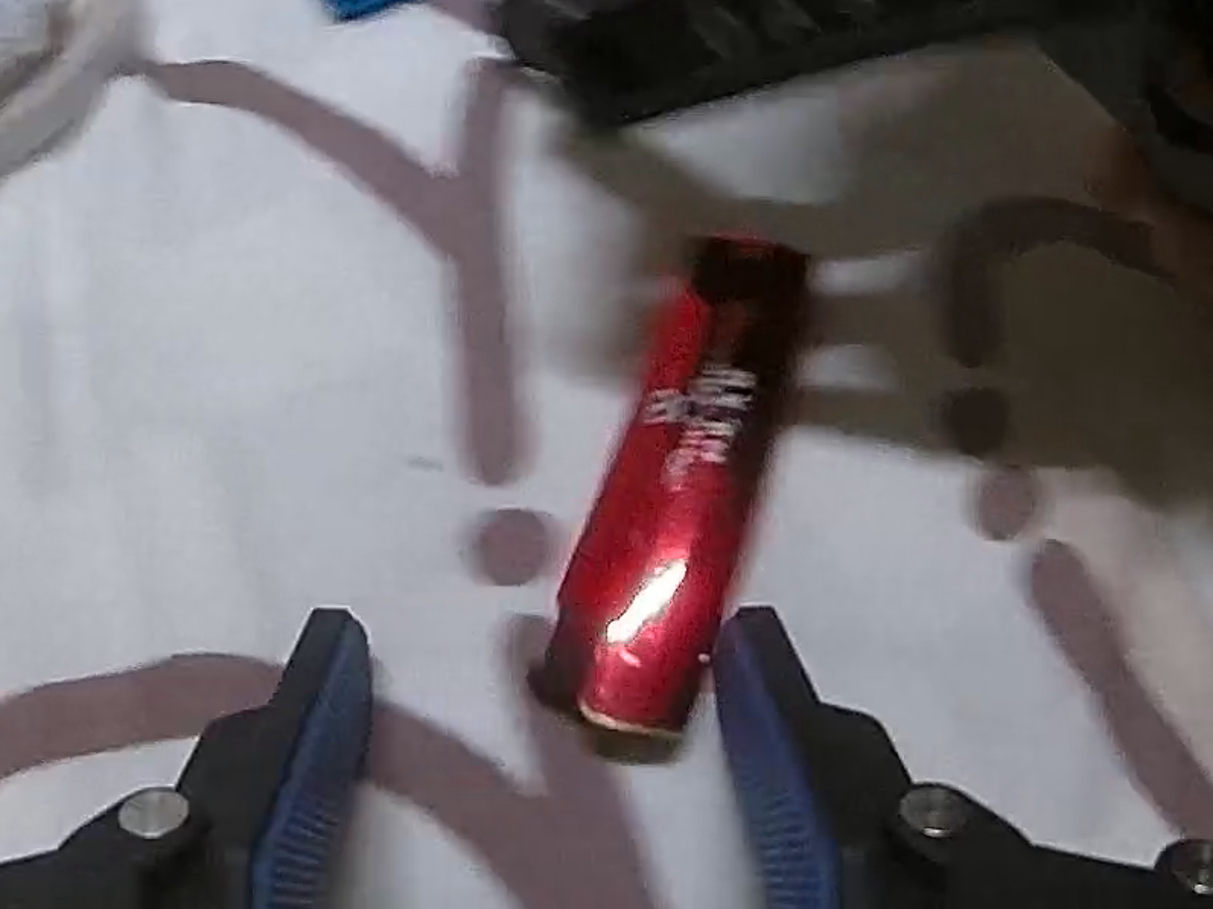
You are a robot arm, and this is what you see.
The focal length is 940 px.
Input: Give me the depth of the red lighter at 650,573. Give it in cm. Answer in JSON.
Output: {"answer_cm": 12.2}
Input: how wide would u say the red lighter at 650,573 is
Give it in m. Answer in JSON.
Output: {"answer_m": 0.021}
